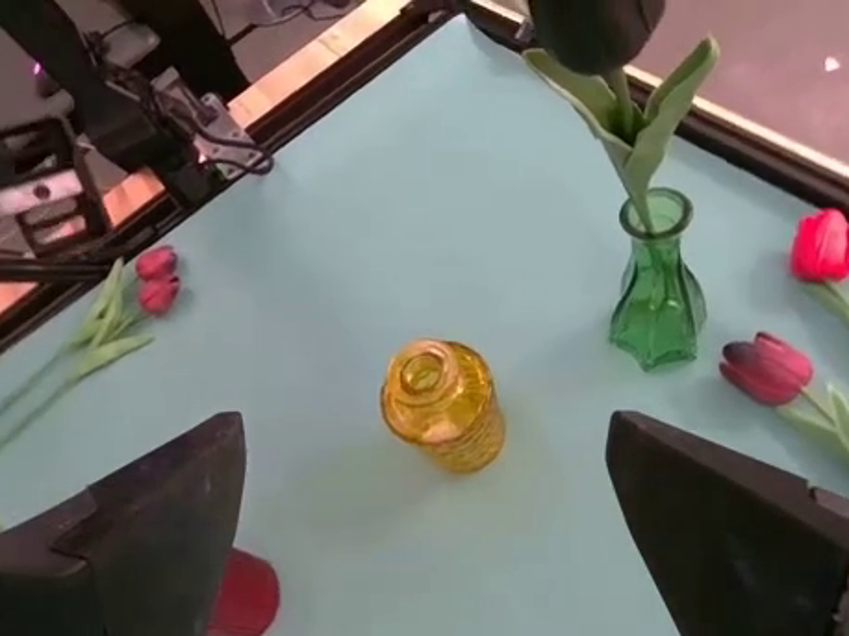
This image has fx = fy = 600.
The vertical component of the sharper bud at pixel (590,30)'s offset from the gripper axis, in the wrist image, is 7.5 cm up.
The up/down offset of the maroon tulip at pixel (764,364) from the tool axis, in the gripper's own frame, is 8.7 cm down.
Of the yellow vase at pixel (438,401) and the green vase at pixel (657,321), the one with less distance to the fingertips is the yellow vase.
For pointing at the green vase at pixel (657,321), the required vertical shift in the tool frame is down.
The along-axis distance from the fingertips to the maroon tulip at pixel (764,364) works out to 23.2 cm.
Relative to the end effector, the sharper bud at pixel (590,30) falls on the right.
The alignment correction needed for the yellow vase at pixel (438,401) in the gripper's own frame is 2.2 cm right and 10.6 cm down.
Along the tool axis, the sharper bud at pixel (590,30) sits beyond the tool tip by 7.7 cm.
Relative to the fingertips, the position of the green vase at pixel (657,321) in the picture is higher.
